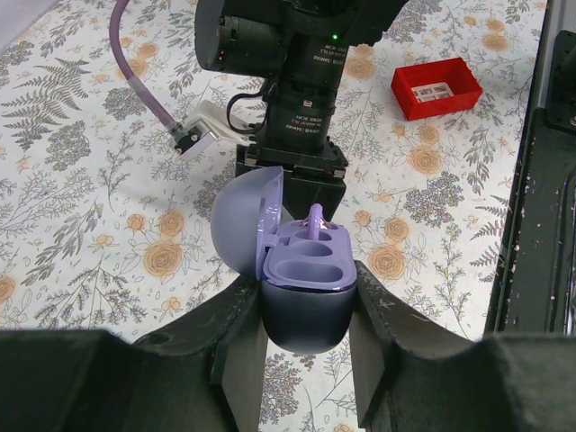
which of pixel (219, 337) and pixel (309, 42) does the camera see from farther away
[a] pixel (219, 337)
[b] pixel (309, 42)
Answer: b
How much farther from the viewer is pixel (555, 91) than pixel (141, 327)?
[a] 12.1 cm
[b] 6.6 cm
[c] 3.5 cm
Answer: a
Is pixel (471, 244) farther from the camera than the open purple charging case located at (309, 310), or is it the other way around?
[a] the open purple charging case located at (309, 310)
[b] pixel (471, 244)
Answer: b
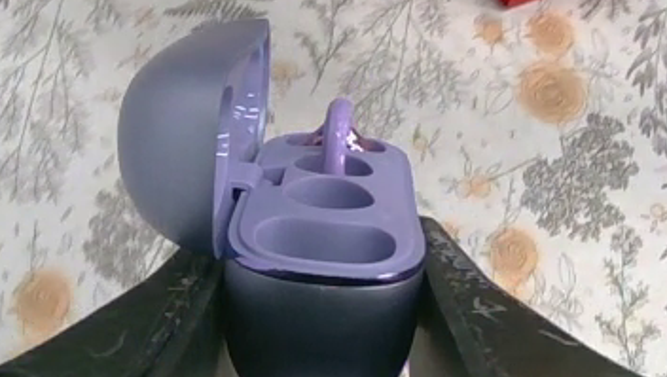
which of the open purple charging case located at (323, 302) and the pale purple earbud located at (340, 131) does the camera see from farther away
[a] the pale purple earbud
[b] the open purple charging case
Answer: a
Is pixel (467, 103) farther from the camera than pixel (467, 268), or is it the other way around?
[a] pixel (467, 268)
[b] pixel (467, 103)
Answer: b
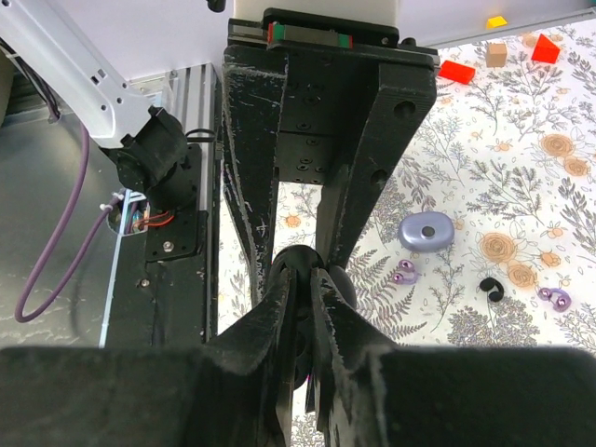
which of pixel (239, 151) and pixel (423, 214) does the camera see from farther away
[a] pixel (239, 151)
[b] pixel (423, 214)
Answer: b
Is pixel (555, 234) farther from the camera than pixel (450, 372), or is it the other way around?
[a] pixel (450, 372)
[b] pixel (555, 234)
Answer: b
